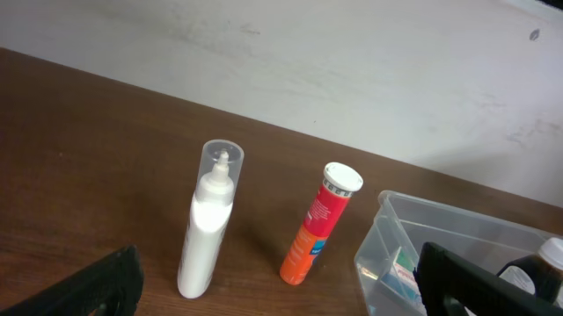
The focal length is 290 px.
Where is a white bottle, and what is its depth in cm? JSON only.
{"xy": [223, 154], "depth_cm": 20.1}
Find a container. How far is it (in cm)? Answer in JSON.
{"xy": [415, 220], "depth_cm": 32.7}
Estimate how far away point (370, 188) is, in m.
0.526
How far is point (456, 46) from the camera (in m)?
0.565
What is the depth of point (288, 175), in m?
0.473
